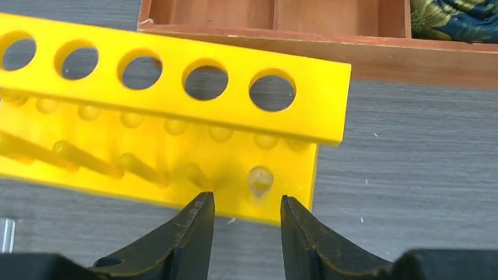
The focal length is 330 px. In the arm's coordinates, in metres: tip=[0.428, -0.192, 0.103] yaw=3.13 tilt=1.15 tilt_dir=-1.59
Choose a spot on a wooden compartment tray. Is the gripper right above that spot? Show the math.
Wooden compartment tray: pixel (331, 10)
Spot straight below the gripper: (245, 218)
Offset right in the picture ≈ 0.066 m
Offset up in the picture ≈ 0.163 m
Picture right, in the arm's axes = (cos(yaw), sin(yaw)) = (cos(3.13), sin(3.13)) = (-1.000, 0.012)
Picture up, in the arm's axes = (-sin(yaw), cos(yaw)) = (-0.012, -1.000)
Move = offset right × picture right + offset up × picture up = 0.066 × (-1.000, 0.012) + 0.163 × (-0.012, -1.000) = (-0.068, -0.162) m
Target = tip + move = (0.428, -0.192) + (-0.068, -0.162) = (0.360, -0.354) m
Length of the move = √((-0.068)² + (-0.162)²) = 0.176 m
Lined up (within 0.02 m)? 0.176 ≥ 0.02, so no
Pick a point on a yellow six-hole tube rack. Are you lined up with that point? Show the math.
Yellow six-hole tube rack: pixel (95, 135)
Spot straight below the gripper: (245, 218)
Offset right in the picture ≈ -0.106 m
Offset up in the picture ≈ 0.056 m
Picture right, in the arm's axes = (cos(yaw), sin(yaw)) = (cos(3.13), sin(3.13)) = (-1.000, 0.012)
Picture up, in the arm's axes = (-sin(yaw), cos(yaw)) = (-0.012, -1.000)
Move = offset right × picture right + offset up × picture up = -0.106 × (-1.000, 0.012) + 0.056 × (-0.012, -1.000) = (0.105, -0.057) m
Target = tip + move = (0.428, -0.192) + (0.105, -0.057) = (0.533, -0.249) m
Length of the move = √(0.105² + (-0.057)²) = 0.119 m
Lined up (within 0.02 m)? 0.119 ≥ 0.02, so no
